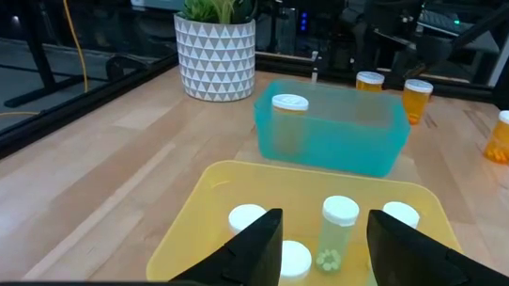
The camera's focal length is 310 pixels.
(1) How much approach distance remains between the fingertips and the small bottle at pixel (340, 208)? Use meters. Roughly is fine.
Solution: 0.11 m
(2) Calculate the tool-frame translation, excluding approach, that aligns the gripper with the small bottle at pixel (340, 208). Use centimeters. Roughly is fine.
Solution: 2 cm to the right, then 5 cm down
